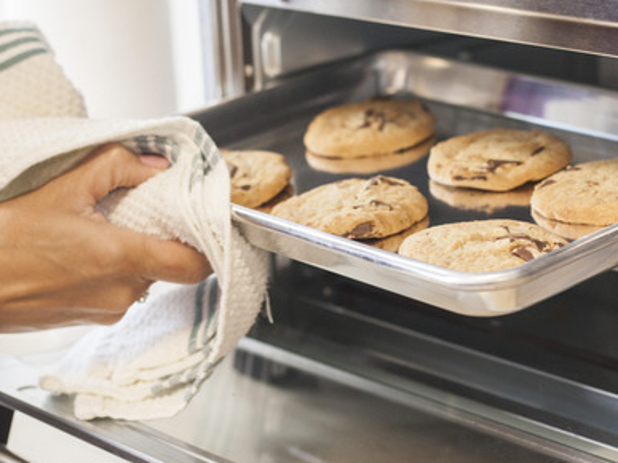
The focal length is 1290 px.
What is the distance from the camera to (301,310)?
982mm

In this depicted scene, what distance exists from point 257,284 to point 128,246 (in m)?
0.08

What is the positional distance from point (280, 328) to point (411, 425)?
17cm

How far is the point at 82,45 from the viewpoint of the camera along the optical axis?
50.5 inches

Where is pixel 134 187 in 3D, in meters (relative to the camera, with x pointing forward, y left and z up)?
(0.80, 0.11, 0.03)

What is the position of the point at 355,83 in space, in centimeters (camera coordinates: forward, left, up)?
(109, -4, 13)

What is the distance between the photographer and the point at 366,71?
110 centimetres

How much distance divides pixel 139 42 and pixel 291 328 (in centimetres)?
46

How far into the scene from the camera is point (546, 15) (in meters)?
0.75

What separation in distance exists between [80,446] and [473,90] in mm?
419

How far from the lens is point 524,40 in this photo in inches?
30.3

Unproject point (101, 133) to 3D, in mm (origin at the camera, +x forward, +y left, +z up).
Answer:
(777, 124, 59)

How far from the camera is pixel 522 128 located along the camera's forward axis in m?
1.00

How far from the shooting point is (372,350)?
3.05ft

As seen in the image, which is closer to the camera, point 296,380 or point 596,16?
point 596,16

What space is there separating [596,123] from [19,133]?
0.43 metres

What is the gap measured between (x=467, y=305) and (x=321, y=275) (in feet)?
1.30

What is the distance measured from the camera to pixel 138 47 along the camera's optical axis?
131cm

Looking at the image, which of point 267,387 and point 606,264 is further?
point 267,387

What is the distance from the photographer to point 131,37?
4.26 feet

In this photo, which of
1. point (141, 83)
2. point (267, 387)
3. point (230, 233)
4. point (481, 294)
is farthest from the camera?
point (141, 83)

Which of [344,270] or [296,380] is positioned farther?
[296,380]

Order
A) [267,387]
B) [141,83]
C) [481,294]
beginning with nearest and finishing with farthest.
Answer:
[481,294] → [267,387] → [141,83]
